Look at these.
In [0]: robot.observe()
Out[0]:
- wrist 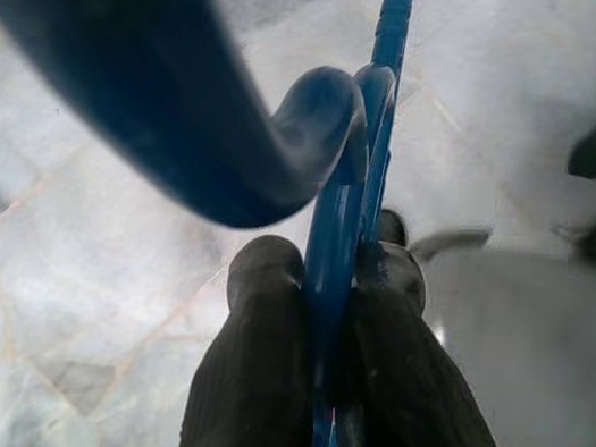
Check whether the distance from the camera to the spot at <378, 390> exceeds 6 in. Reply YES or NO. NO
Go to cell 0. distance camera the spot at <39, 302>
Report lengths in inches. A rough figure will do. 26
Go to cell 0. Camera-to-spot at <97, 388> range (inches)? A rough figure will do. 26
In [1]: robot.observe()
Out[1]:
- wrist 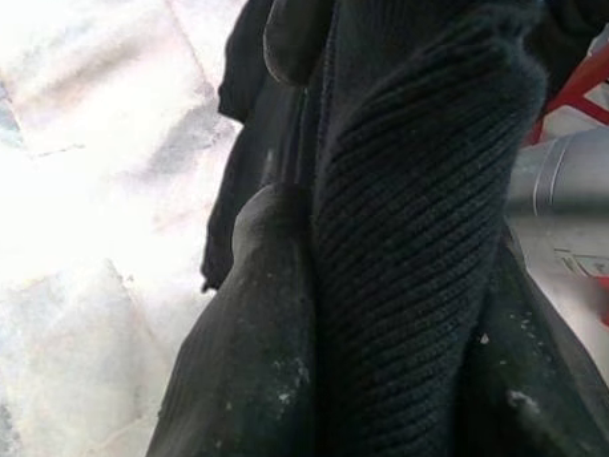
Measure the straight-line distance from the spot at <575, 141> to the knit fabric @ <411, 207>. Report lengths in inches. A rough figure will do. 13
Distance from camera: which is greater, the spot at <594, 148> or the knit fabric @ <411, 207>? spot at <594, 148>
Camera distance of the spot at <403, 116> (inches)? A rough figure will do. 2
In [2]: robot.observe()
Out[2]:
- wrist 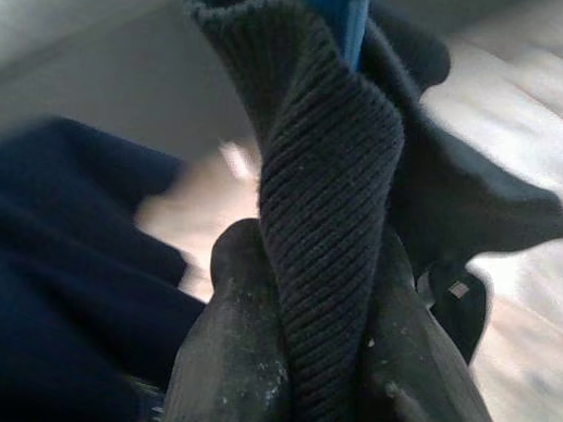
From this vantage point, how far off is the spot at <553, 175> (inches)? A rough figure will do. 33
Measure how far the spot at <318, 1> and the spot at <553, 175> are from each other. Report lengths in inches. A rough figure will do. 37
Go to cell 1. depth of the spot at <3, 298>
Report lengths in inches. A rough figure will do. 30
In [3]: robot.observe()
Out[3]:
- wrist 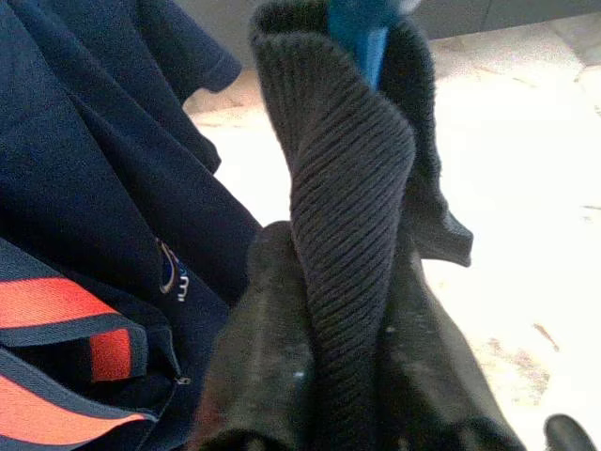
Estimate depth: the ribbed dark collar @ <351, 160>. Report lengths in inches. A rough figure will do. 2
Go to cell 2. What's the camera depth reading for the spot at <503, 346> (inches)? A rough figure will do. 28
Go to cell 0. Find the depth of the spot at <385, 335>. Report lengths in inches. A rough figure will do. 3
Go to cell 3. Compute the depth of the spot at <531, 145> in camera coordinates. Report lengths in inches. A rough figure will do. 33
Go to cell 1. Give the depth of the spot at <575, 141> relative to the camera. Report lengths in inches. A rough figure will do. 13
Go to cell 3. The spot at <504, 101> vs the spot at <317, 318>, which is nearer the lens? spot at <317, 318>
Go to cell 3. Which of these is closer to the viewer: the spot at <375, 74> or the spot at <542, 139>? spot at <375, 74>
